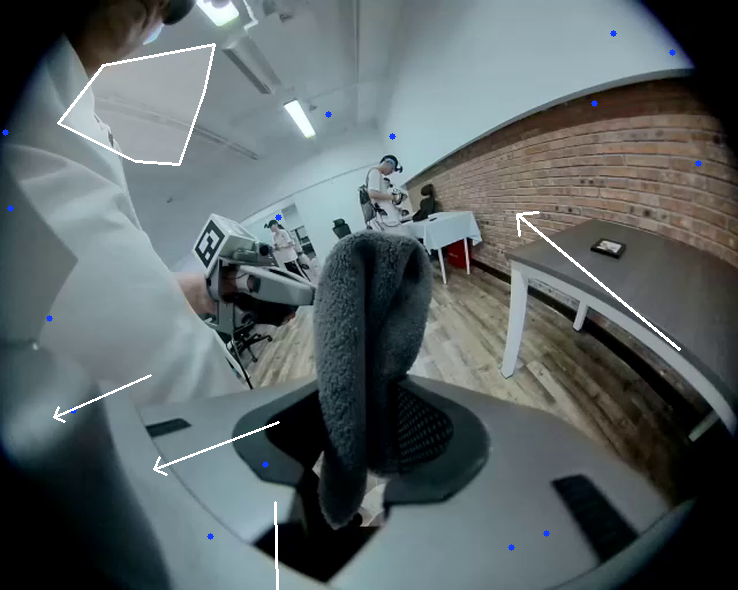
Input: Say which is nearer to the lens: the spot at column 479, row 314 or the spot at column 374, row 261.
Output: The spot at column 374, row 261.
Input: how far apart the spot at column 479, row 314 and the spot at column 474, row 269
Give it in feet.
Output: Roughly 3.2 feet.
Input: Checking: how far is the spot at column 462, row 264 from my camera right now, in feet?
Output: Roughly 7.1 feet.
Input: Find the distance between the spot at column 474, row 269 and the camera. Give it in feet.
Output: Roughly 6.9 feet.
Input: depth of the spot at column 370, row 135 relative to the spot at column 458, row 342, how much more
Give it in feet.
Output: Roughly 6.3 feet.
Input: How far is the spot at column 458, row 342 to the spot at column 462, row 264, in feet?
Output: Roughly 4.4 feet.
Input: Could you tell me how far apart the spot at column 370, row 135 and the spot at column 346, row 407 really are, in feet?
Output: Roughly 15.5 feet.
